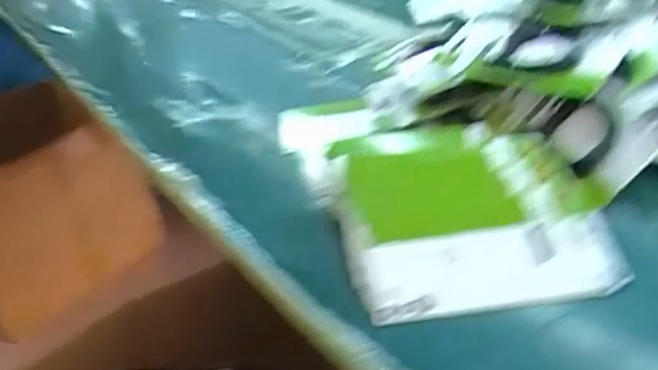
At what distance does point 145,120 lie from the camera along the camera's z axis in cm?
92.3

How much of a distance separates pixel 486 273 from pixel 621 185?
0.16 meters

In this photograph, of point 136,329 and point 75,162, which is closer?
point 136,329

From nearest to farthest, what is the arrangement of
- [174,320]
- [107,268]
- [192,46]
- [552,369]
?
1. [552,369]
2. [174,320]
3. [192,46]
4. [107,268]

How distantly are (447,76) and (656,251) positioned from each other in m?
0.30

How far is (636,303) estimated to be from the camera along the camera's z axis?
484mm

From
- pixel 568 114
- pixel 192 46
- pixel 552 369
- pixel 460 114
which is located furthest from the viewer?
pixel 192 46

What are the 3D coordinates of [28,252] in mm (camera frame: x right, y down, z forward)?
(-765, 172, 1700)

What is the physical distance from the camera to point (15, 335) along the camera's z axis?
171.9cm

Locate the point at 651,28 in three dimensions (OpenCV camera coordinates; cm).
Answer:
(33.4, -16.2, 69.2)

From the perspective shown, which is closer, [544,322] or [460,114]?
[544,322]

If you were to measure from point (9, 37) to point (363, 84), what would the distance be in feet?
3.37

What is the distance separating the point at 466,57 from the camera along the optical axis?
29.71 inches

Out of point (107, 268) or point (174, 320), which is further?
point (107, 268)

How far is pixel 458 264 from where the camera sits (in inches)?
20.41

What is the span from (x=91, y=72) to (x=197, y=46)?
21.8 cm

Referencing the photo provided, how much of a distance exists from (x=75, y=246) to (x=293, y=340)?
2.948ft

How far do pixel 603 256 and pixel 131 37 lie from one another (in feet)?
4.13

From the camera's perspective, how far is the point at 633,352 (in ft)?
1.54

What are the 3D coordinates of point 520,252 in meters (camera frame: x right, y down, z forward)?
(0.150, 0.053, 0.523)

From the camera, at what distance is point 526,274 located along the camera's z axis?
0.51 m

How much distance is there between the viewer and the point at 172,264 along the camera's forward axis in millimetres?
1754

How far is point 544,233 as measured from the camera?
53.5 cm
